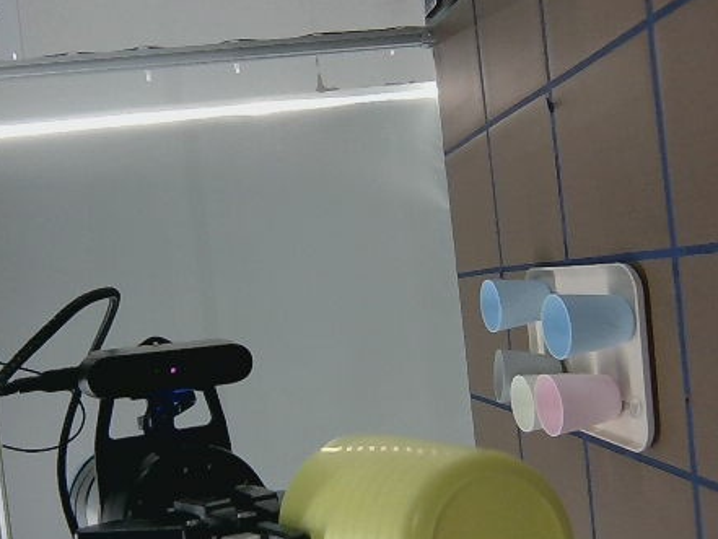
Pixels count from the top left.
Query: What length does the cup at (580, 324) have? Answer in cm. Roughly is fine. Number only.
Result: 10
Query: 10 centimeters wide hole, the cup at (580, 324) pass or not
(Y/N)
Result: Y.
Query: How far away does the cup at (580, 324) sit from the point where this was shot? Answer in cm. Roughly is fine. Number only.
Result: 85
